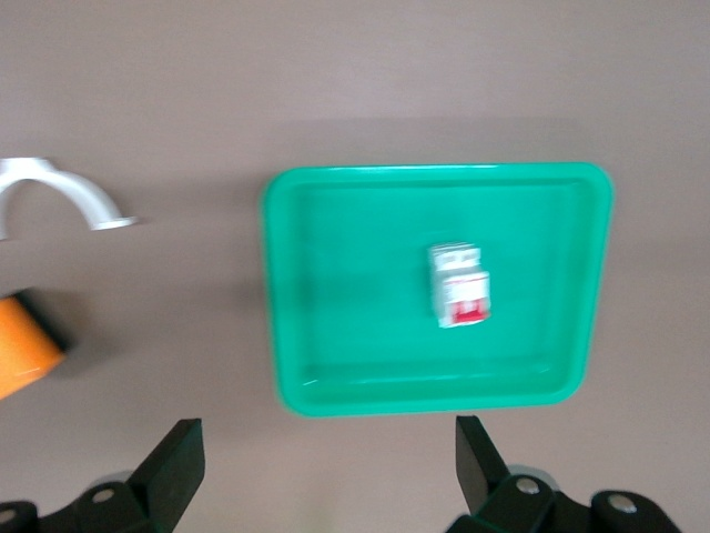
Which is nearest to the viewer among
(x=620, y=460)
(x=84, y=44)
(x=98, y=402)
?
(x=84, y=44)

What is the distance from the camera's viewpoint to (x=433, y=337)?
47.0 cm

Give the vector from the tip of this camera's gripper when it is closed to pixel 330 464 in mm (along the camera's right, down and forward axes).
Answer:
(-23, 178, 353)

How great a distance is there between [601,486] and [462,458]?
1.784ft

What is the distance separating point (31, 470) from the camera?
0.50 metres

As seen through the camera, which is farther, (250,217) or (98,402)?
(98,402)

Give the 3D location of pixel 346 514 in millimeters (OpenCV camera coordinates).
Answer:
(-14, 313, 542)

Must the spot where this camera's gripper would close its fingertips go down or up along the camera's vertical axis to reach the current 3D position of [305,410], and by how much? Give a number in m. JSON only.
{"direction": "down", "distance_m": 0.092}

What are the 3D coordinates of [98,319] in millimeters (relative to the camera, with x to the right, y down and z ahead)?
(-271, 53, 445)

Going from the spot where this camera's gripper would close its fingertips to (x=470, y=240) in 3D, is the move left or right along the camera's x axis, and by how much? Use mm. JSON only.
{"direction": "right", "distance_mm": 126}

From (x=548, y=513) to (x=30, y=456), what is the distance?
0.60m

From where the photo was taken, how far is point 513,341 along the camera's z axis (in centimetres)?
47.6

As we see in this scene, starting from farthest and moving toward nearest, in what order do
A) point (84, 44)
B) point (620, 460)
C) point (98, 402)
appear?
point (620, 460)
point (98, 402)
point (84, 44)

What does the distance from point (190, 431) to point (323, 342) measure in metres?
0.33

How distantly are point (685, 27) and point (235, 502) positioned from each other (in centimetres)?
69.2

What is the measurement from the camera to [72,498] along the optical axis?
513 millimetres

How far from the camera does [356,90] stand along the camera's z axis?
390 millimetres

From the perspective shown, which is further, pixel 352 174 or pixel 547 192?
pixel 547 192

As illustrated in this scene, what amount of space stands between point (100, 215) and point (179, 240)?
0.07 m

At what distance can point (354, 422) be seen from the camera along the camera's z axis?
1.639ft

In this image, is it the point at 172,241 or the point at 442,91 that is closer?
the point at 442,91

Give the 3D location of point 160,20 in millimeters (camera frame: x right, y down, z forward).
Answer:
(-170, -213, 365)

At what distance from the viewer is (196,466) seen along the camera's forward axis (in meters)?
0.14

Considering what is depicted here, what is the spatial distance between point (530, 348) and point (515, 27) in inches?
12.81

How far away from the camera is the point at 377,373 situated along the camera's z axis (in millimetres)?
478

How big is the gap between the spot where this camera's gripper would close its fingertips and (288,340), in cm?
28.8

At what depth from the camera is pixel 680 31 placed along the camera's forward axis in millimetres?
388
